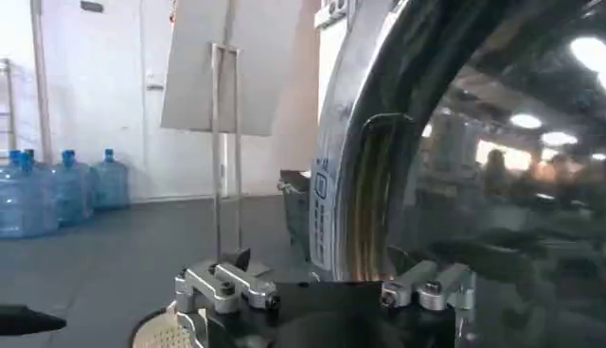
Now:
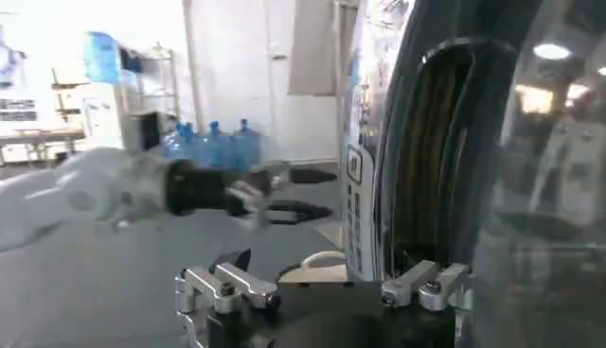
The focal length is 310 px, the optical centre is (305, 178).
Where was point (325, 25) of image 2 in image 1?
[202, 62]
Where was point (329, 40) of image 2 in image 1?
[207, 77]
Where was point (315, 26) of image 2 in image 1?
[192, 63]
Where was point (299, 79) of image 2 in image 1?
[173, 112]
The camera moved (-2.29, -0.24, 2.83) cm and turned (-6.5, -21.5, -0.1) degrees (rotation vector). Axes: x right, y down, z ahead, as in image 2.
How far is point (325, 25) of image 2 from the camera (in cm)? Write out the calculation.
In image 1: (202, 62)
Lens distortion: small
Without the rotation = (202, 62) rotated by (6.5, 21.5, 0.1) degrees = (320, 27)
Shift in x = 320 - 325 = -5 px, too small to triangulate
Estimated depth: about 131.0 cm
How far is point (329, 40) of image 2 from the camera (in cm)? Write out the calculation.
In image 1: (207, 77)
Lens distortion: small
Without the rotation = (207, 77) rotated by (6.5, 21.5, 0.1) degrees = (325, 42)
Shift in x = 325 - 329 = -4 px, too small to triangulate
Estimated depth: about 134.6 cm
